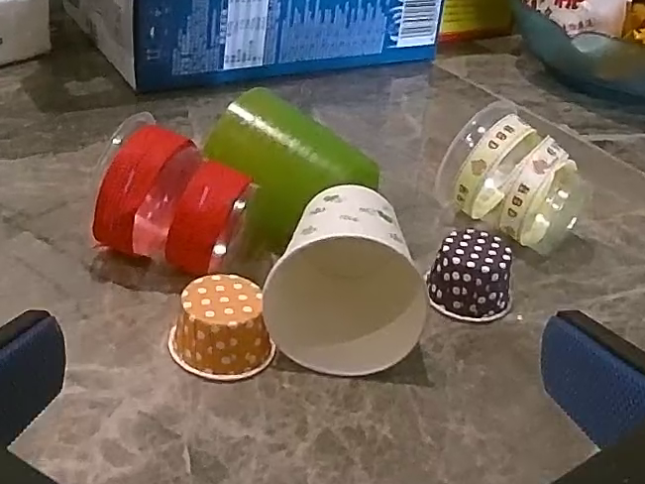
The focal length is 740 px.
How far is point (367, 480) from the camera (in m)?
0.27
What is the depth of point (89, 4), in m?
0.64
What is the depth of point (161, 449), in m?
0.27
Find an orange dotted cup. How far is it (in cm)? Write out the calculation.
Position in the image: (215, 337)
Opposite edges: (205, 276), (228, 381)
Size in pixels = √((228 - 205)² + (381 - 276)²) = 107 px
True size ≈ 4.8 cm
Depth = focal length · true size / size in pixels = 740 · 4.8 / 107 = 33.2 cm
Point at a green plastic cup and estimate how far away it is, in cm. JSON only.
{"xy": [270, 140], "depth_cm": 38.8}
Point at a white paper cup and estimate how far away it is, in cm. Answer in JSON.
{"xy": [342, 297], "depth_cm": 30.6}
